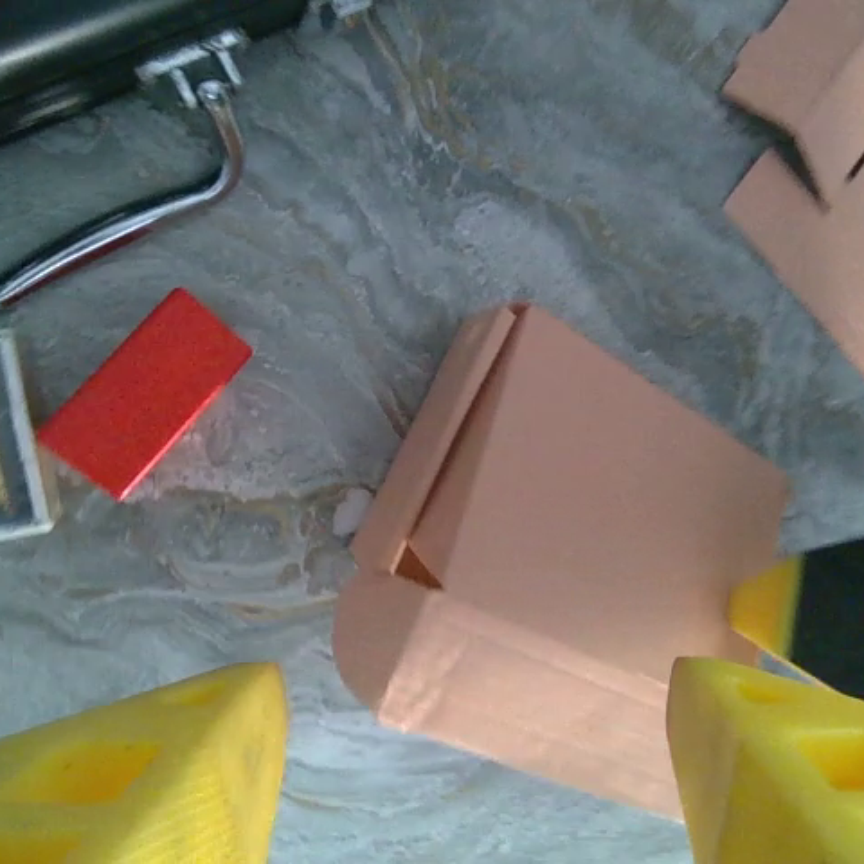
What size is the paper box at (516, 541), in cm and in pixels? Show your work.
True span ≈ 15.2 cm
Opposite edges: (384, 480), (756, 654)
Span in the image = √((756 - 384)² + (654 - 480)²) = 411 px
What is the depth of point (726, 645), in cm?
25.5
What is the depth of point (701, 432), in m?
0.27
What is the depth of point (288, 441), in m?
0.25
